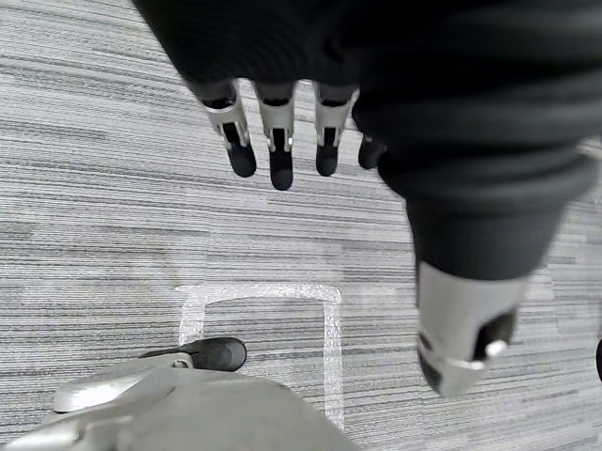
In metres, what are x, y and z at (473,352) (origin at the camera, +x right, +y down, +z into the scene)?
(0.036, 0.026, 0.062)

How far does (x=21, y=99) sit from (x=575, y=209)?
1470mm

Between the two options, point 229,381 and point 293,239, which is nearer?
point 229,381

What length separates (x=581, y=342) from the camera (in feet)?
2.64

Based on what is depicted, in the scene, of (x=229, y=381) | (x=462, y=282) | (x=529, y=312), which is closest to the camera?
(x=462, y=282)

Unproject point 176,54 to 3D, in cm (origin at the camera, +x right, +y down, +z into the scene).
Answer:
(-3.3, -4.5, 7.0)

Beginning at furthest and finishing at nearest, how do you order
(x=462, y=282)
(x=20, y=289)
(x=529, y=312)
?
(x=529, y=312), (x=20, y=289), (x=462, y=282)

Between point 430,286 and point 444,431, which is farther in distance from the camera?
point 444,431

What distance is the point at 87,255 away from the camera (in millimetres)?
494

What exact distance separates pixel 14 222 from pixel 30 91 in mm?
244

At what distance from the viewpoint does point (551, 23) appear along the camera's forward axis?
36mm

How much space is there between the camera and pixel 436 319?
63 millimetres

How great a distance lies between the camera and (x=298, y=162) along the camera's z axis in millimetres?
641

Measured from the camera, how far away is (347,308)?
60.9cm

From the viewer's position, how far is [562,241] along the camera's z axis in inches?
34.15

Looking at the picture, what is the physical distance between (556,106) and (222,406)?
20.1 centimetres

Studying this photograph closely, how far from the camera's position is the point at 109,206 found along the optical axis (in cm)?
51.6

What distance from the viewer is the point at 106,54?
0.56 m

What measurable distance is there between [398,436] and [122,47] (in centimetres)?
98.3

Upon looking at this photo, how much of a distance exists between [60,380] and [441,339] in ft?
2.02

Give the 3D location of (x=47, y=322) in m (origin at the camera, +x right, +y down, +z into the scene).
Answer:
(-0.429, 0.147, 0.461)

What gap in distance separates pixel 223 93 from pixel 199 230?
476 mm
